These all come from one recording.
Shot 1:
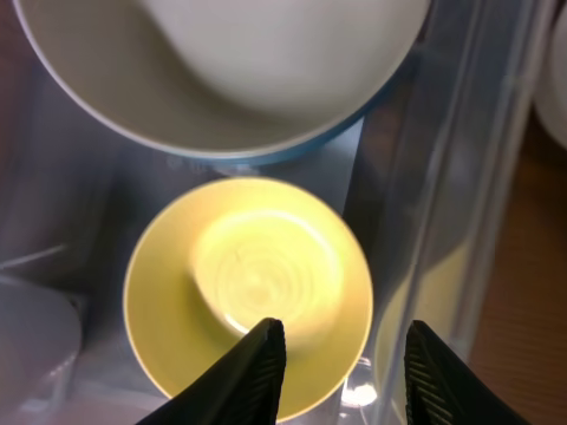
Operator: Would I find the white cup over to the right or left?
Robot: left
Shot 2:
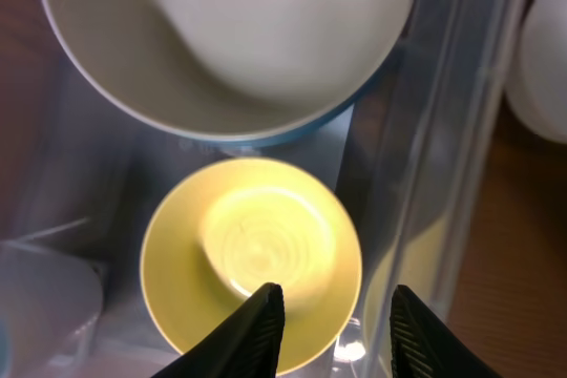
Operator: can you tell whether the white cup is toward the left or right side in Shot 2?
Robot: left
